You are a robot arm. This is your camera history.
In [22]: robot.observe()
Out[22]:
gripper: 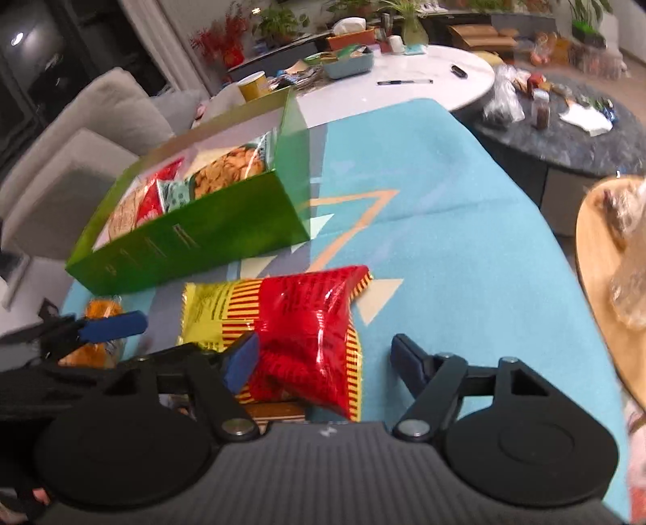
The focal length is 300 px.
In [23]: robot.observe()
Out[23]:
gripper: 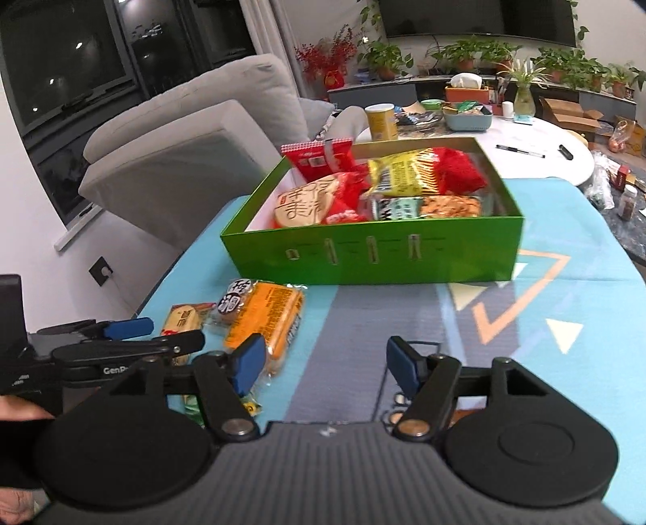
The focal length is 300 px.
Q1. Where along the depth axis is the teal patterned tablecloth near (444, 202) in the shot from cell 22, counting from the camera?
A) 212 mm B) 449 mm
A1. A)

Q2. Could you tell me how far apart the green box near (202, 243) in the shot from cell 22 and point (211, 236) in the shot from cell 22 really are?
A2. 12 mm

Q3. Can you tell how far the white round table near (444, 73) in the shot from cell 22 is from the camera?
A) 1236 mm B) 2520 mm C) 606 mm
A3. C)

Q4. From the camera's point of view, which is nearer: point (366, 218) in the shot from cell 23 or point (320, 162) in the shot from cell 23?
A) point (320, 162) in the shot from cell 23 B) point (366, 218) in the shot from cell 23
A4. B)

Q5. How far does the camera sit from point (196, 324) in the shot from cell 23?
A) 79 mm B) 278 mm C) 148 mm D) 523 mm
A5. B)

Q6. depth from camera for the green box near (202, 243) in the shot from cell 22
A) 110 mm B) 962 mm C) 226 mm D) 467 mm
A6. C)

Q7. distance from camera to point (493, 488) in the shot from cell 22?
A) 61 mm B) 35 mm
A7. B)

